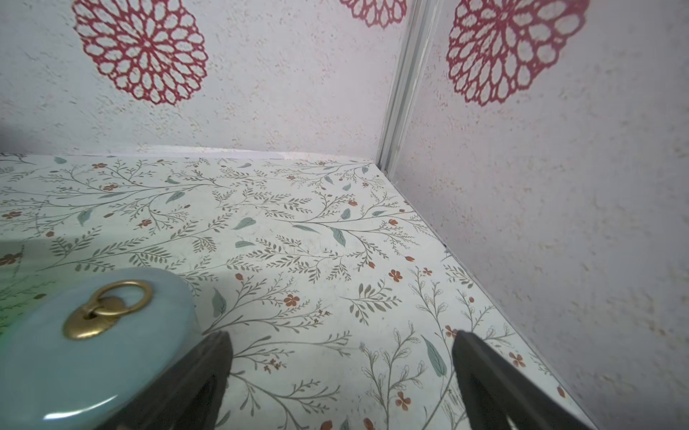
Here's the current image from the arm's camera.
Question: What's the distance from the claw tips to the glazed green tea canister at (94, 345)?
A) 11.3 cm
B) 23.6 cm
Answer: A)

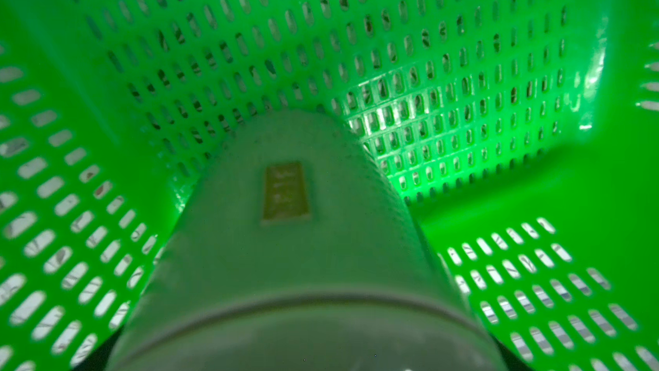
Question: What's the distance from the claw tips to the bright green basket at (495, 43)?
A) 16.3 cm
B) 11.5 cm
Answer: B)

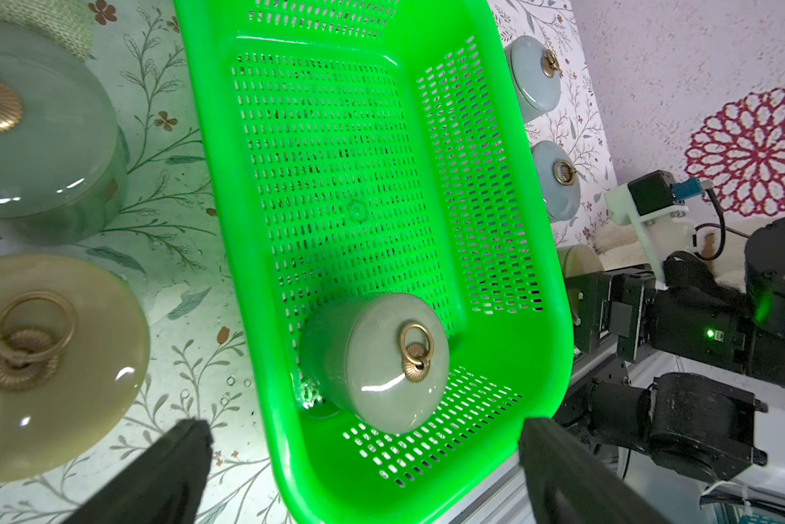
Question: What's the distance from the claw tips to the grey-green tea canister at (13, 138)?
A) 4.3 cm
B) 34.3 cm
C) 17.2 cm
D) 8.6 cm
Answer: C)

